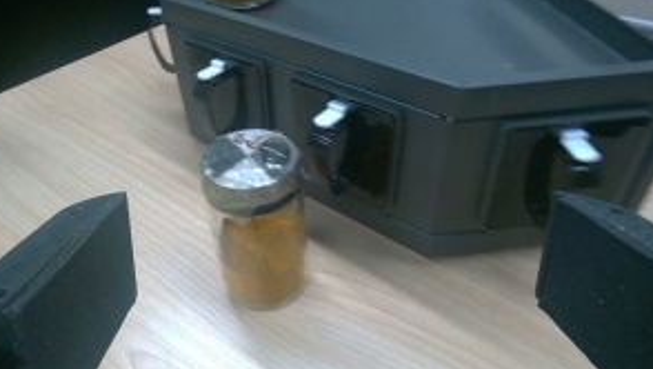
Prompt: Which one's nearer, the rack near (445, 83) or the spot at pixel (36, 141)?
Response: rack near (445, 83)

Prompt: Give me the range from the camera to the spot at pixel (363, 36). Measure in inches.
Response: 15.2

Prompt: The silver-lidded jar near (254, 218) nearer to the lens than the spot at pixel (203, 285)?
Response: Yes

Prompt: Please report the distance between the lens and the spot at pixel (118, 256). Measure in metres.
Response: 0.088

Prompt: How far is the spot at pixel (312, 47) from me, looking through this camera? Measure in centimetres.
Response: 34.1

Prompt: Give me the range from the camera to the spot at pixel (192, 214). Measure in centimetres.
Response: 44.6

